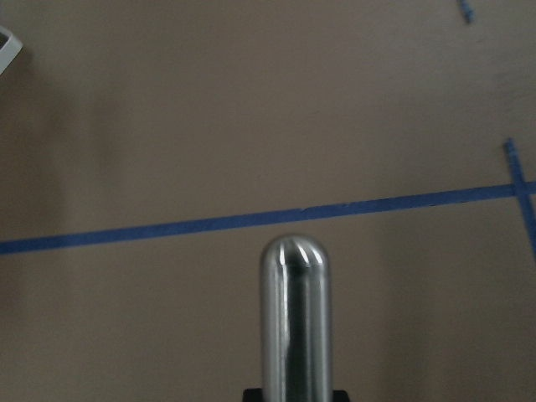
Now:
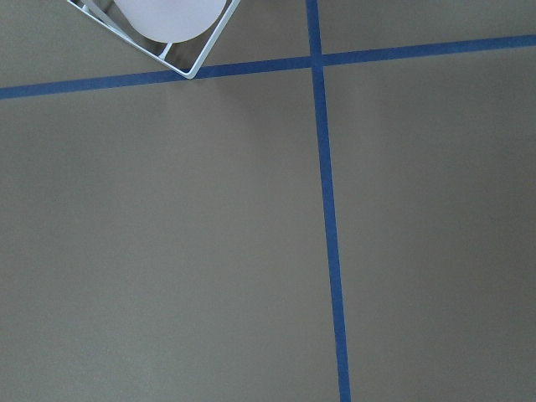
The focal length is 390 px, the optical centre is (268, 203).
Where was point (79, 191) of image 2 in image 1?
out of view
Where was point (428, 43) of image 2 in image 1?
[117, 229]
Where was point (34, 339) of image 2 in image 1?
out of view
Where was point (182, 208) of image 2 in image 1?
out of view
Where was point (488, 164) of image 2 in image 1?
[189, 379]
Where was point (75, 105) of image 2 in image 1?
out of view
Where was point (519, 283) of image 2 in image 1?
out of view
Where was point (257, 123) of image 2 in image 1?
out of view
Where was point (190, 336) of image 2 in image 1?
out of view
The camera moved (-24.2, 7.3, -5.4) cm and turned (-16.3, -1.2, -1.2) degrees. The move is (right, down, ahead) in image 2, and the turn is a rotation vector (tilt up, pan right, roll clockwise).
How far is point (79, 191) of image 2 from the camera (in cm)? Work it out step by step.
Match in image 1: out of view, so can't triangulate
Depth ≈ 34.8 cm
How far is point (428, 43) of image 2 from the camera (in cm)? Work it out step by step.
Match in image 1: (117, 229)
Lens distortion: small
Without the rotation = (117, 229) rotated by (16.3, 1.2, 1.2) degrees = (124, 114)
Disparity in x = 124 - 428 = -304 px
Pixels from centre = 124 - 268 = -144 px
Depth = (focal length * move right - pixels from centre * move ahead) / disparity = (390 * (-24.2) - (-144) * (-5.4)) / (-304) = (-9438 - 777.6) / (-304) = -10215.6 / (-304) = 33.6 cm
